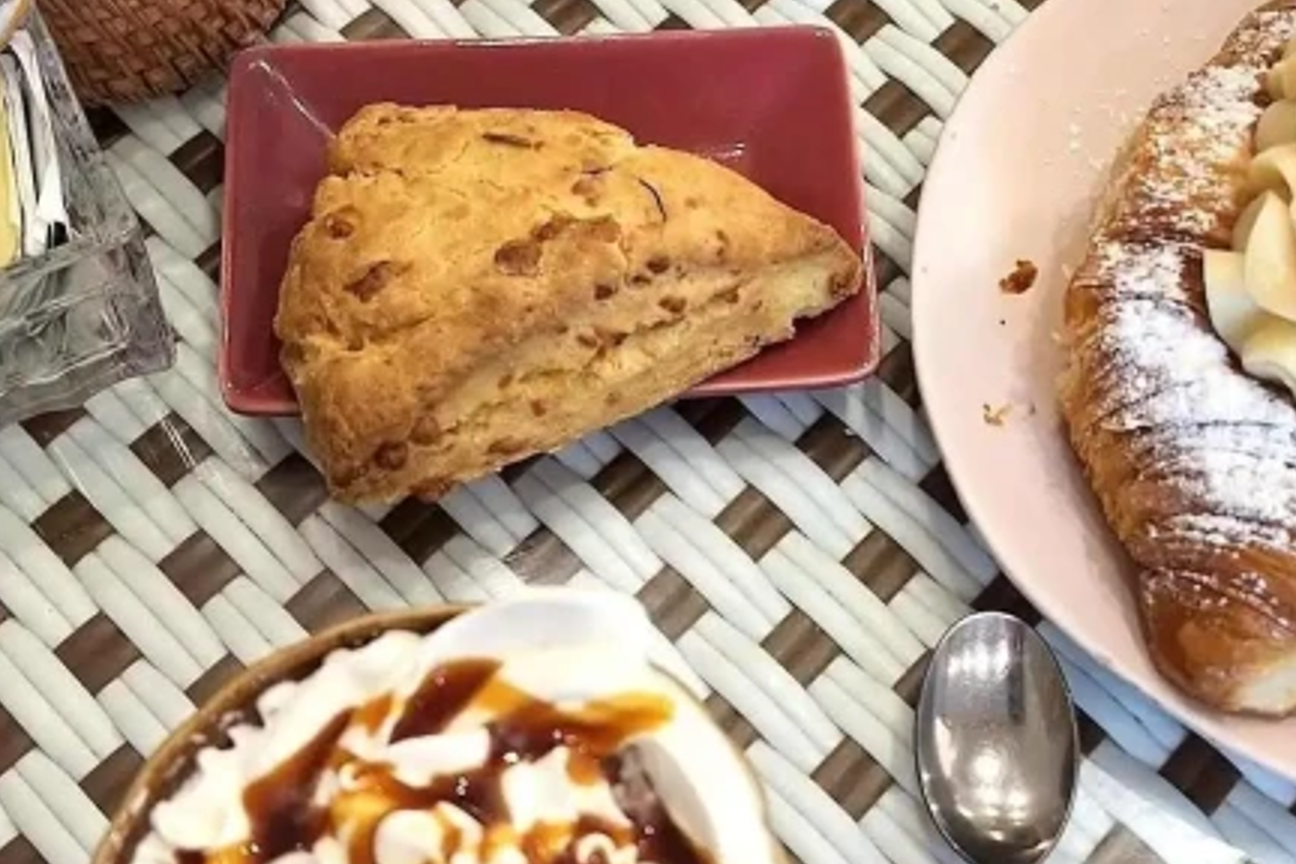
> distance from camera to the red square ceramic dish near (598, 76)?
Its depth is about 0.651 meters.
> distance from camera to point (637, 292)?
Its depth is about 0.601 meters.
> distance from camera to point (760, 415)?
Its depth is about 0.641 meters.
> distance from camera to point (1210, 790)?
Its depth is about 0.609 meters.
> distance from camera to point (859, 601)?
Its depth is about 0.623 meters.
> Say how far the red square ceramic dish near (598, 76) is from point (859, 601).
Estimated: 0.132 meters.
